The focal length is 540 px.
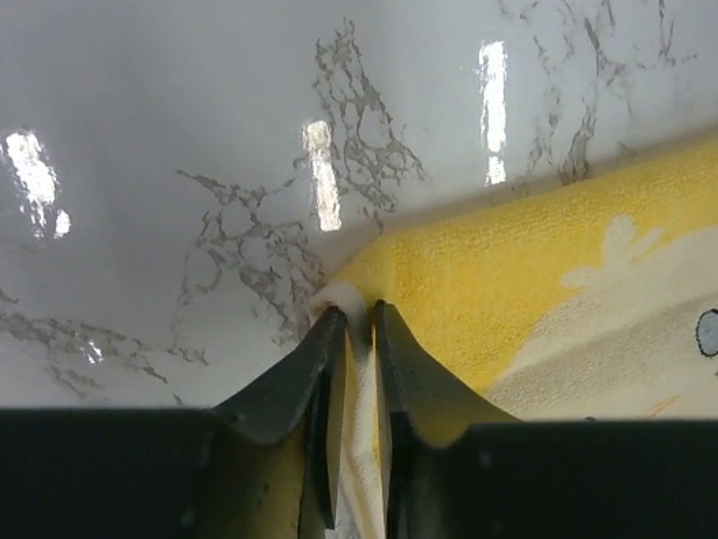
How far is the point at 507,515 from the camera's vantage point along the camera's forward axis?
0.033m

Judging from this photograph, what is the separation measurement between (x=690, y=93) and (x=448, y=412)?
172 mm

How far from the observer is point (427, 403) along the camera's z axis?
8.2cm

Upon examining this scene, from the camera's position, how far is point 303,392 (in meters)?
0.087

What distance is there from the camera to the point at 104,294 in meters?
0.135

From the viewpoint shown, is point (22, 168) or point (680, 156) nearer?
point (22, 168)

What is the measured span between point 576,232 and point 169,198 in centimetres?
12.6

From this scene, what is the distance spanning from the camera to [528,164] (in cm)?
17.0

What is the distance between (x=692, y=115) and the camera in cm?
19.0

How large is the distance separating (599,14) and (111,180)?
0.148m

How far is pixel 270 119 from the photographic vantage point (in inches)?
5.28

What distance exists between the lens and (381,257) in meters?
0.156

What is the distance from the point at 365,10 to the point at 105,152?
7.2cm

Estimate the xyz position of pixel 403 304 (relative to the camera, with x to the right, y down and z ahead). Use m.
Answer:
(0.013, 0.011, 0.162)

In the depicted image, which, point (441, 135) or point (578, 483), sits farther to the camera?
point (441, 135)

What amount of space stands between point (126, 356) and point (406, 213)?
3.45 inches

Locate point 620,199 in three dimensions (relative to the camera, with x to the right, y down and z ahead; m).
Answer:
(0.088, -0.023, 0.177)

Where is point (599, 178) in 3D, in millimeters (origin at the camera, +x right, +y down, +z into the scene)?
(82, -31, 180)

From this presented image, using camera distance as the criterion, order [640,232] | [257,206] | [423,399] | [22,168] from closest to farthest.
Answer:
[423,399] < [22,168] < [257,206] < [640,232]

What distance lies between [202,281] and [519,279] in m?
0.099

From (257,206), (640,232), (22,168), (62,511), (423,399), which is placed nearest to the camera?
(62,511)

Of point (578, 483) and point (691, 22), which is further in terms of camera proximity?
point (691, 22)

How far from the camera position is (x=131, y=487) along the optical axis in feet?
0.105
